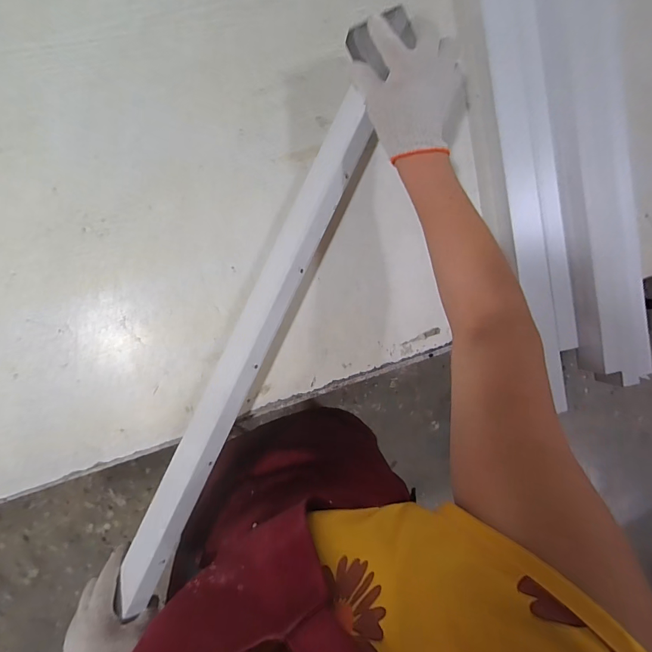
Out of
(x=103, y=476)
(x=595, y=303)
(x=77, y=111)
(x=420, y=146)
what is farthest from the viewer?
(x=103, y=476)

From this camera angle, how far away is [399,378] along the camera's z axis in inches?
54.31

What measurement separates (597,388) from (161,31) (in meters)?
1.833

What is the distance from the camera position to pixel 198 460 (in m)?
0.415

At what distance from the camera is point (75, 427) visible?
44.2cm

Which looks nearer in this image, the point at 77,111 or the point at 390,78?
the point at 390,78

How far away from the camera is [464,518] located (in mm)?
204

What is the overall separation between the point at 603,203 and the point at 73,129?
67.0 cm

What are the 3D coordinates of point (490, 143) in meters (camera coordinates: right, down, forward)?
(0.224, -0.249, 0.486)

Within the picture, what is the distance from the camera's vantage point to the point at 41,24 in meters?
0.415

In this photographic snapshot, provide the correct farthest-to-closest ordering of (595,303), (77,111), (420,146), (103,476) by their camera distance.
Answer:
(103,476), (595,303), (77,111), (420,146)

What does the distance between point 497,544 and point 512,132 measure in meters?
0.515

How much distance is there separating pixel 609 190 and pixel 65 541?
6.083 feet

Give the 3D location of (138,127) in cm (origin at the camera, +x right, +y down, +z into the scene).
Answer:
(-22.7, -24.0, 43.2)

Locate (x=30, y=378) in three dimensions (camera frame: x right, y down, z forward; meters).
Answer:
(-0.358, 0.064, 0.433)

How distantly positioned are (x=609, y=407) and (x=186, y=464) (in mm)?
1783

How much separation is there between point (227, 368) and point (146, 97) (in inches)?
13.43

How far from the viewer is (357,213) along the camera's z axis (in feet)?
1.568

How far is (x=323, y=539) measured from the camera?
0.896 feet

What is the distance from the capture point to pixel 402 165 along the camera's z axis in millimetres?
395

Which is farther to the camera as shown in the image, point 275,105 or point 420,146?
point 275,105

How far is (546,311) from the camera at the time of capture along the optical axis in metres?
0.501

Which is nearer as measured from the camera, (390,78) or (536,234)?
(390,78)
